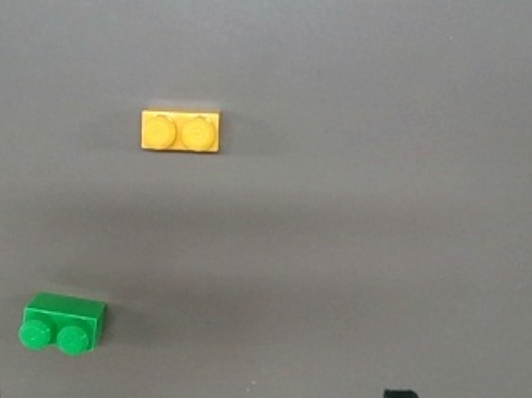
Q1. Printed on a clear overhead transparency and flipped over, which side of the yellow block at x=169, y=130 would the green brick at x=69, y=322 show up on, left or right?
A1. right

Q2. If you tore the picture into two strips with a vertical tear separating the green brick at x=69, y=322 from the yellow block at x=169, y=130, which strip would the green brick at x=69, y=322 be on, the right or left strip?
A2. left

